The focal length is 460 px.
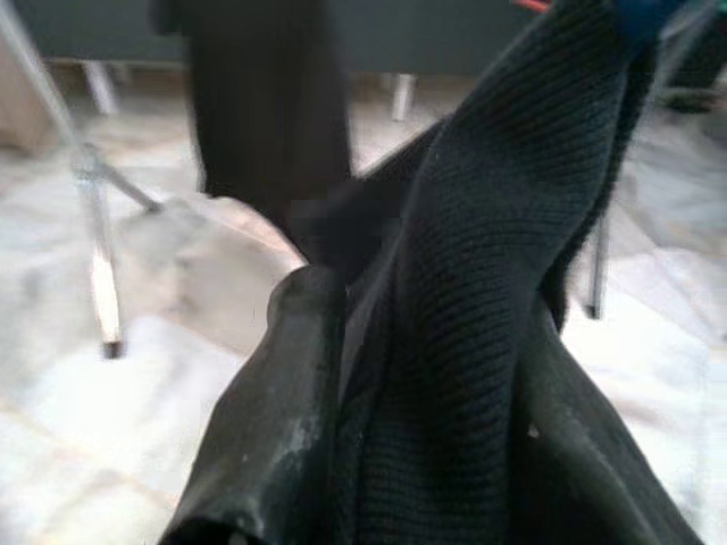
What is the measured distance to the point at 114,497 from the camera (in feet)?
2.25

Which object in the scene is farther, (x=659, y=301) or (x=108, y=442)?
(x=659, y=301)

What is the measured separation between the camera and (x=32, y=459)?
71.4 cm

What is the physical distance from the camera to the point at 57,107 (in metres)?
0.70

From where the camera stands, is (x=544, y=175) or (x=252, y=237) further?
(x=252, y=237)

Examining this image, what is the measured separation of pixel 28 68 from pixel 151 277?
1.429 feet

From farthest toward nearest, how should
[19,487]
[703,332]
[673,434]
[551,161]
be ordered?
1. [703,332]
2. [673,434]
3. [19,487]
4. [551,161]

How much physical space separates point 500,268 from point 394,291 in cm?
1.7

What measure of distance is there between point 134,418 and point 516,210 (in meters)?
0.86

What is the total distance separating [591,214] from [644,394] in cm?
101.7

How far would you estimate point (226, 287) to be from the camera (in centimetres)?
96.5

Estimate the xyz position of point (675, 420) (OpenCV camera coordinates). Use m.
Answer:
(0.605, 0.282, 0.873)

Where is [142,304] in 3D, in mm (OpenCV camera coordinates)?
(-443, 60, 912)

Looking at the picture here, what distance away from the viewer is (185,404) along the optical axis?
795 mm

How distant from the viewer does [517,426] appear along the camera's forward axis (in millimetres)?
56

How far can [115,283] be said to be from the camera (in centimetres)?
93.6

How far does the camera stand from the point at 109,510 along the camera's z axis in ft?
2.21

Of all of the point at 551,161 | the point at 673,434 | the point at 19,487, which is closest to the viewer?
the point at 551,161

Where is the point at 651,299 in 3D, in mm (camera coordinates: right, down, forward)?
(702, 58, 1097)

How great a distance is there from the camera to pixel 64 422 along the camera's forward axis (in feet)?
2.48

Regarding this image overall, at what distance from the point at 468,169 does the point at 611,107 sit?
0.02 metres

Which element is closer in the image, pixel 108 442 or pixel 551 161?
pixel 551 161
